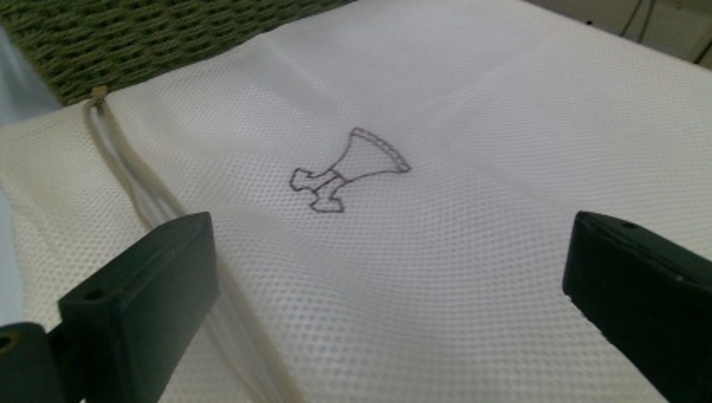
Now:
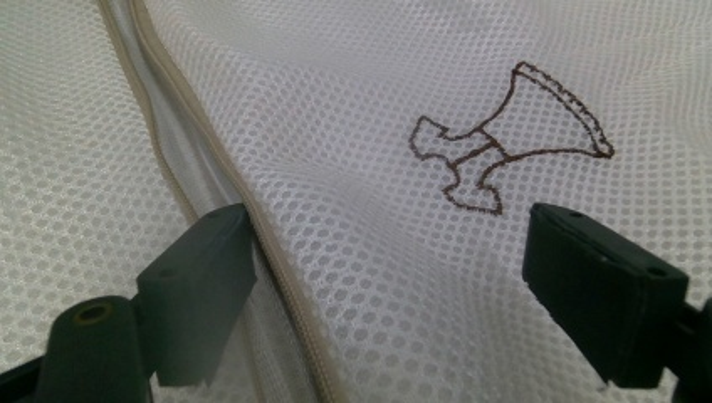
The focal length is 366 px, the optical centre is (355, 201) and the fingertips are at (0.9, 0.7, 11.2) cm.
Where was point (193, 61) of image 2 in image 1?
[156, 159]
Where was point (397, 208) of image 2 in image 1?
[282, 218]
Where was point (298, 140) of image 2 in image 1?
[221, 192]
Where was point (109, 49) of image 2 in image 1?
[103, 164]
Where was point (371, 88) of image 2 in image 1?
[264, 158]
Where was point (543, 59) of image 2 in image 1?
[366, 124]
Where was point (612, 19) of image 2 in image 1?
[406, 96]
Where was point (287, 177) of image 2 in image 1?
[216, 214]
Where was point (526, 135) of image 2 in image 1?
[357, 168]
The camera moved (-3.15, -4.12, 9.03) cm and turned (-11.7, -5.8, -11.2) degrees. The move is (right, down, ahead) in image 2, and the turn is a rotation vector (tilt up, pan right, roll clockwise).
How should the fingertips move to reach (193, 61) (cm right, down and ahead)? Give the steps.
In image 1: (156, 159)
Lens distortion: small, but there's too little parallax to triangulate reliably
Estimated depth ≈ 13.4 cm
Right of the camera = (x - centre x) · depth / focal length = (193 - 355) · 13.4 / 366 = -5.9 cm
Down from the camera = (y - centre y) · depth / focal length = (61 - 201) · 13.4 / 366 = -5.1 cm
Offset = (right, down, depth) - fingertips = (-5.9, -5.1, 13.4) - (0.9, 0.7, 11.2) = (-6.8, -5.8, 2.2) cm
Is that point where the fingertips would close? no
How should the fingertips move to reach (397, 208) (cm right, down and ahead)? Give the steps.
In image 1: (282, 218)
Lens distortion: small
Corrected for the turn = (282, 218) rotated by (11.7, 5.8, 11.2) degrees = (324, 132)
Shift in y = 132 - 208 = -76 px
Pixels from centre = 132 - 201 = -69 px
Depth = (focal length · move down - pixels from centre · move ahead) / shift = (366 · (-4.12) - (-69) · 9.03) / (-76) = (-1507.92 - (-623.07)) / (-76) = -884.85 / (-76) = 11.6 cm
Right of the camera = (x - centre x) · depth / focal length = (397 - 355) · 11.6 / 366 = 1.3 cm
Down from the camera = (y - centre y) · depth / focal length = (208 - 201) · 11.6 / 366 = 0.2 cm
Offset = (right, down, depth) - fingertips = (1.3, 0.2, 11.6) - (0.9, 0.7, 11.2) = (0.4, -0.5, 0.4) cm
Is that point where the fingertips would close? maybe
